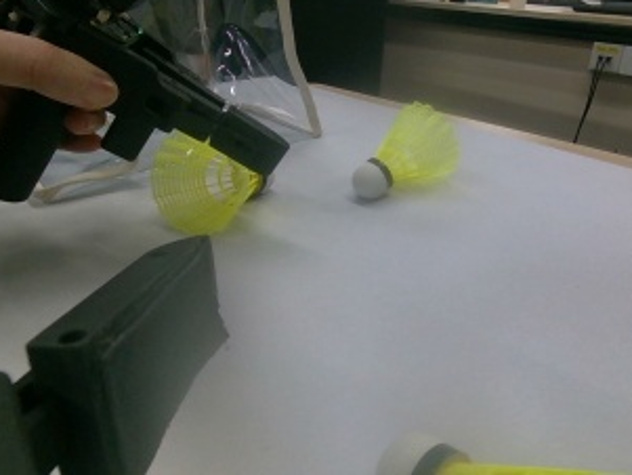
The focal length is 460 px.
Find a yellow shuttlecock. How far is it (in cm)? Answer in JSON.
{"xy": [414, 158], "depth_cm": 33.7}
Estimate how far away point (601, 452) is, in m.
0.156
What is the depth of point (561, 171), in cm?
39.4
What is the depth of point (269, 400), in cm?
17.2
